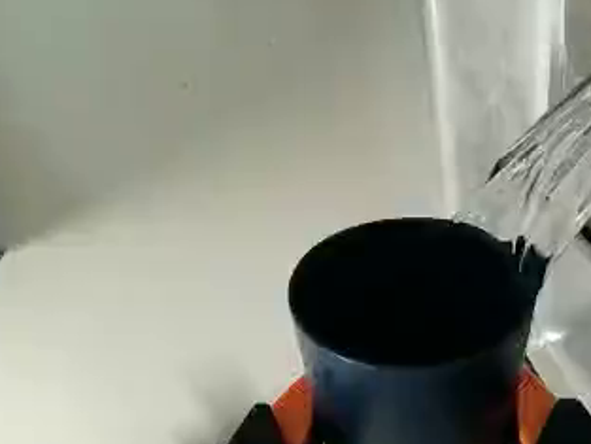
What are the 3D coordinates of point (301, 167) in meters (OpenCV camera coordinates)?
(0.008, -0.051, 0.470)

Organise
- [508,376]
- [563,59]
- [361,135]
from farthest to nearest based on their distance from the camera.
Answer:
[361,135], [563,59], [508,376]

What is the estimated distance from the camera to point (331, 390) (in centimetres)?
10.7

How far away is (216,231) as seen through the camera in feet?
1.642

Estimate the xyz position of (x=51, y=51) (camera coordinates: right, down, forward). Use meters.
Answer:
(-0.176, -0.123, 0.424)

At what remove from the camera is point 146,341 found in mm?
563

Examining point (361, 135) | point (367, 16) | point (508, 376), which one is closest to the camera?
point (508, 376)

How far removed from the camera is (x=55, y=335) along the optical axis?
1.812 ft

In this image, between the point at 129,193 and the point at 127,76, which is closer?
the point at 127,76

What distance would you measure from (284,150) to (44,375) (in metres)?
0.383

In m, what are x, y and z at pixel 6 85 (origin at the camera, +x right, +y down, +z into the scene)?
(-0.214, -0.099, 0.435)

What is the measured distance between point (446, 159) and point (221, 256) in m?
0.254

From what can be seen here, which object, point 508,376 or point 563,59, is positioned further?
point 563,59

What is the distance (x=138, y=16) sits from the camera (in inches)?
16.26

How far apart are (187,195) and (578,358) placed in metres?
0.443

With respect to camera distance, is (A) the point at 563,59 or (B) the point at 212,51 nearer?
(A) the point at 563,59

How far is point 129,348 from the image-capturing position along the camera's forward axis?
56.8 centimetres

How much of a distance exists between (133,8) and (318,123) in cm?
15.8

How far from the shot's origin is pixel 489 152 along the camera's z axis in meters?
0.436

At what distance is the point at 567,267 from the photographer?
400 millimetres

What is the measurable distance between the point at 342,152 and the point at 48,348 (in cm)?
38.9

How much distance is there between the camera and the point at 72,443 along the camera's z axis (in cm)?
63.7

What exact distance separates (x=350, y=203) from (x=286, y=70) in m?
0.137
